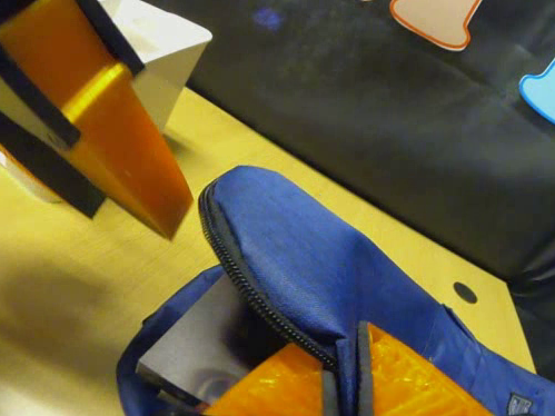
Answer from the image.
the schoolbag seen at (x=299, y=247) distance from the bookshelf seen at (x=160, y=41) (cm):
36
viewer distance to the bookshelf seen at (x=160, y=41) (cm):
37
the schoolbag seen at (x=299, y=247) distance from lens (cm):
14
